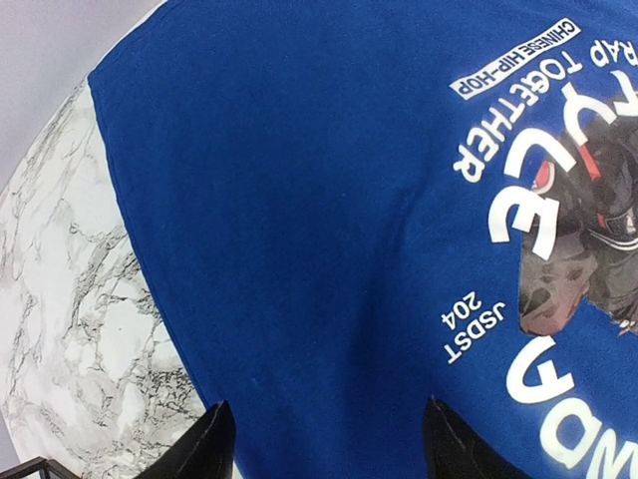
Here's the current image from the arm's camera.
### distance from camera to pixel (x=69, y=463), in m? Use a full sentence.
Along the camera's viewing axis, pixel (x=69, y=463) is 0.176 metres out.

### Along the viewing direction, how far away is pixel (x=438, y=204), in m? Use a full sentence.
From the viewpoint of this photo, pixel (x=438, y=204) is 0.130 metres away.

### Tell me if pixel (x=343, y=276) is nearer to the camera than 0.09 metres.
no

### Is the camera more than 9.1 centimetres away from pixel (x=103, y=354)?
yes

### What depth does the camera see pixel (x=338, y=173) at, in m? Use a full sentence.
From where the picture was taken, pixel (x=338, y=173) is about 0.143 metres away.

